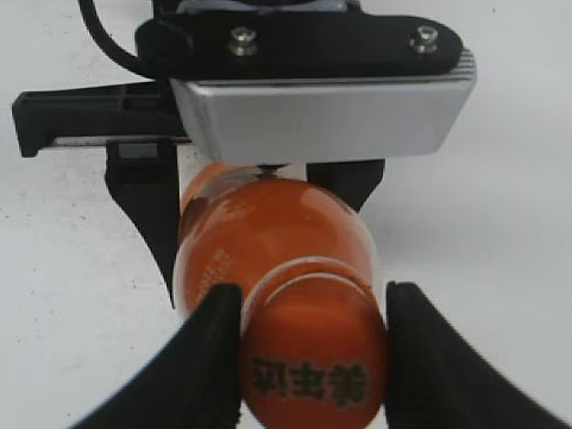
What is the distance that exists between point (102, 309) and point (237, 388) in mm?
248

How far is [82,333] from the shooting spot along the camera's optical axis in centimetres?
33.6

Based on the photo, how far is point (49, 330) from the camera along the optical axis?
0.33 m

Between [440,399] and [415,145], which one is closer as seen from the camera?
[440,399]

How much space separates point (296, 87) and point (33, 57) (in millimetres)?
234

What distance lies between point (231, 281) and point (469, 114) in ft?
0.86

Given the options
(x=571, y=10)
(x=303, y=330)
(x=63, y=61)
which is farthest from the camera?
(x=571, y=10)

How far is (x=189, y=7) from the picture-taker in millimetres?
148

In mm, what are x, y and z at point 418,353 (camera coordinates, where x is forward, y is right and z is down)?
(90, 20, 22)

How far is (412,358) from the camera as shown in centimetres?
9.2

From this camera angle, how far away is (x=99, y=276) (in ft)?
1.10

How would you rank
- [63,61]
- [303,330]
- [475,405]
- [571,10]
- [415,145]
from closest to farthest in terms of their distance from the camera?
[475,405] → [303,330] → [415,145] → [63,61] → [571,10]

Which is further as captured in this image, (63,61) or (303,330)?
(63,61)

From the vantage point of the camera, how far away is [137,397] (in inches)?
3.18

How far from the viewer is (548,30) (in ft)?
1.20

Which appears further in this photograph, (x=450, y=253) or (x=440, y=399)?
(x=450, y=253)

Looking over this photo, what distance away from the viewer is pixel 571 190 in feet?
1.25

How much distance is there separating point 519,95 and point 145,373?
0.34 metres

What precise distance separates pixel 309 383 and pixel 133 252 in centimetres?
25.2

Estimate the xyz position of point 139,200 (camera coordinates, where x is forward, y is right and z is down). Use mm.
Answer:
(216, -53, -5)

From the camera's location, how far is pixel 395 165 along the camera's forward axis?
1.177 ft

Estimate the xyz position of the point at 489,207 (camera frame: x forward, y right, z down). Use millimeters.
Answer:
(372, 132, -5)
